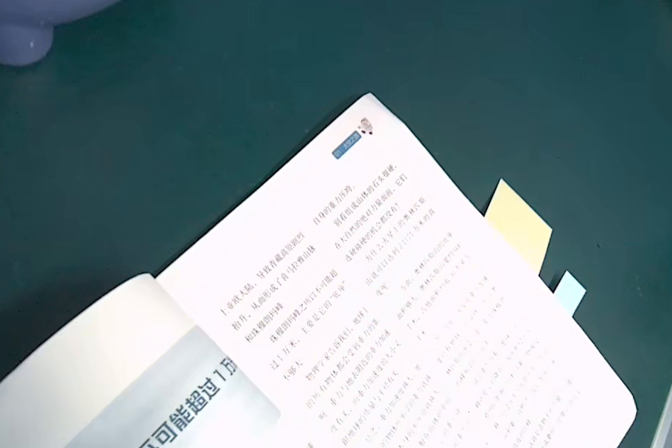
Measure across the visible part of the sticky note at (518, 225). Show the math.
Real size ≈ 4.9 cm
Endpoints: (492, 198), (545, 253)
Size in pixels = √((545 - 492)² + (253 - 198)²) = 76 px
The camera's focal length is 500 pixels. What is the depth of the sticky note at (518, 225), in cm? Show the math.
Depth = focal length × real size / size in pixels = 500 × 4.9 / 76 = 32.2 cm
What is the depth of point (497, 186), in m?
0.317
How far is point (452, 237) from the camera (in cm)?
28.9
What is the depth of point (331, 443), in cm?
23.0
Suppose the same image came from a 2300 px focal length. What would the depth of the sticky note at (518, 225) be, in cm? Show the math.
Depth = focal length × real size / size in pixels = 2300 × 4.9 / 76 = 148.3 cm
